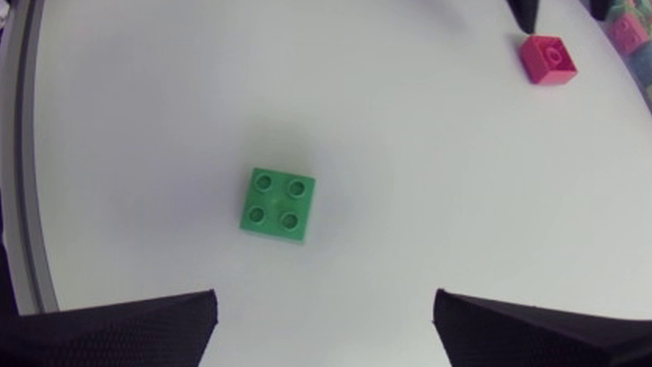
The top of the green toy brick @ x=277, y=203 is 2 centimeters above the table.
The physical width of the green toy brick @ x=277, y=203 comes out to 3 centimeters.
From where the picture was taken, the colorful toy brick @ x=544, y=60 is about 20 centimeters away.
